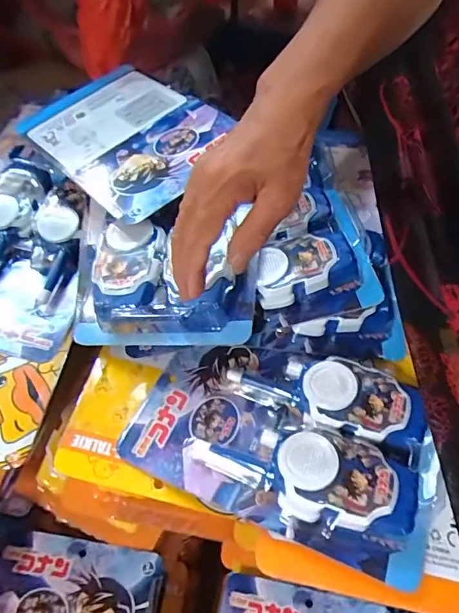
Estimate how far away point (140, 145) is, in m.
0.476
